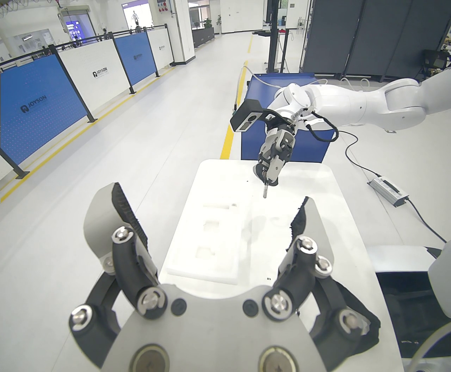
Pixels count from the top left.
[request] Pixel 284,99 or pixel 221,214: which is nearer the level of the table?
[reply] pixel 221,214
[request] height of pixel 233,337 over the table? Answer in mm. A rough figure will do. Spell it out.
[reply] four hundred thirty millimetres
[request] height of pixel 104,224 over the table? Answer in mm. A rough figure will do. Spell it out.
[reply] four hundred twenty-nine millimetres
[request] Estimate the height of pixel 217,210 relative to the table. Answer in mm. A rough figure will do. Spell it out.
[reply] thirty-one millimetres
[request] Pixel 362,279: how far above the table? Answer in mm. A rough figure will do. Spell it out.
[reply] zero millimetres
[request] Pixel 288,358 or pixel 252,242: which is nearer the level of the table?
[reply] pixel 252,242
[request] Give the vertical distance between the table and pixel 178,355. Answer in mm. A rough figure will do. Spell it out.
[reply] four hundred thirty-one millimetres
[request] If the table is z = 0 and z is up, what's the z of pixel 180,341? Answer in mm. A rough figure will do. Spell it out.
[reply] four hundred thirty-one millimetres
